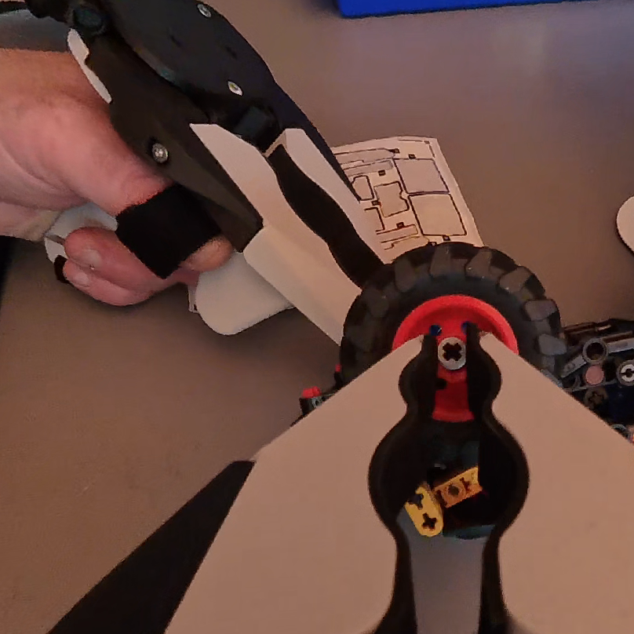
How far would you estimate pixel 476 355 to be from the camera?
0.119 m

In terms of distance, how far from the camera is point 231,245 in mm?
228

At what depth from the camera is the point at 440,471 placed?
16.3cm

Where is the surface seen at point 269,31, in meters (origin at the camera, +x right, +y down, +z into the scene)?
(-0.023, -0.191, 0.481)

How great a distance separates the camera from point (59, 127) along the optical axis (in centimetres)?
24.4

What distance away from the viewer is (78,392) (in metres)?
0.287

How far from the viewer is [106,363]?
0.296m

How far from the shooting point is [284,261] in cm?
22.4

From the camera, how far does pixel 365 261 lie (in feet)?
0.853

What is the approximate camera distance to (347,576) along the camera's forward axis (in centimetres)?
7.3
